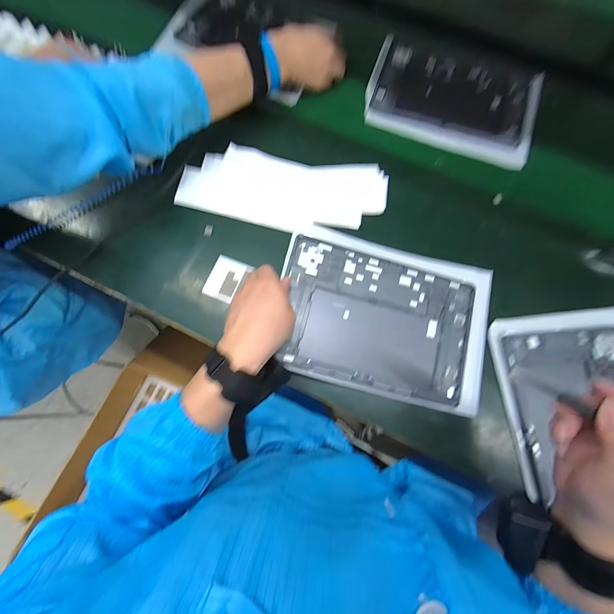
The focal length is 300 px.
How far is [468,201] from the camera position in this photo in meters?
0.47

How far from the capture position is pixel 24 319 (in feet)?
1.73

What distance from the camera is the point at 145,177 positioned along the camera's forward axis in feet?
1.56

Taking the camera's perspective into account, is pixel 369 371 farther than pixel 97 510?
Yes

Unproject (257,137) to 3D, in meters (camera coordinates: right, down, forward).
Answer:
(-0.081, -0.275, 0.493)

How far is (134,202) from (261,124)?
238 mm

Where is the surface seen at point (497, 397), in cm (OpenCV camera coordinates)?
(24.8, 11.7, 39.6)

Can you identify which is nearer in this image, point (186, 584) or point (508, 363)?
point (186, 584)

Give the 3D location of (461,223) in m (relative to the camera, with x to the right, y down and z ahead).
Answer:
(0.234, -0.127, 0.462)

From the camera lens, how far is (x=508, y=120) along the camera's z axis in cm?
52.0

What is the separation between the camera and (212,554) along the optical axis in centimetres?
18.3

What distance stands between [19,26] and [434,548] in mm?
937

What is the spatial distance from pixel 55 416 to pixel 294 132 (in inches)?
46.96

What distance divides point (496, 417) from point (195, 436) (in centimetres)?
36.7

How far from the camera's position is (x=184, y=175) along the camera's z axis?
47.3 cm

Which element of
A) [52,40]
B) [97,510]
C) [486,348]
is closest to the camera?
[97,510]

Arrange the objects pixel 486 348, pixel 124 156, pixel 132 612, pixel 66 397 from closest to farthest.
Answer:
pixel 132 612
pixel 124 156
pixel 486 348
pixel 66 397

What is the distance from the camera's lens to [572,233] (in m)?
0.45

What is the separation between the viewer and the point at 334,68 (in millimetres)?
515

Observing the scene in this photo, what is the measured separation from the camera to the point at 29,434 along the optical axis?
3.323 feet

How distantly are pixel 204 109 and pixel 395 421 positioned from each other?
0.49m

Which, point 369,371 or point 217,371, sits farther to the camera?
point 369,371

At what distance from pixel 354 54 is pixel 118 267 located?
0.55m
